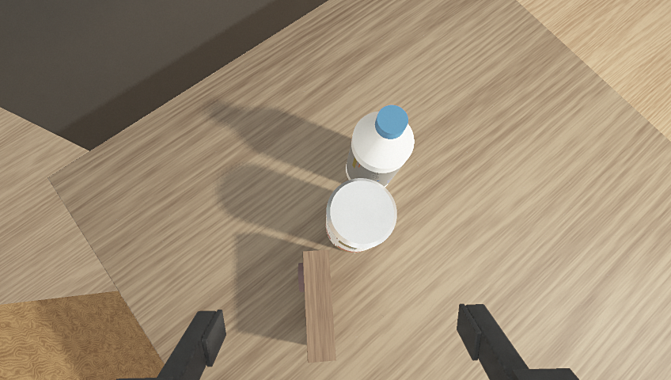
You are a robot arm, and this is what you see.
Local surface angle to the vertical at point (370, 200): 90 degrees
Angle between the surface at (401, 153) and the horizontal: 56 degrees
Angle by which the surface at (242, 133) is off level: 0 degrees
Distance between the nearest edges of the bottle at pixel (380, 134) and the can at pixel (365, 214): 13 millimetres
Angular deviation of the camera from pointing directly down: 14 degrees
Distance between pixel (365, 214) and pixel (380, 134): 83 millimetres
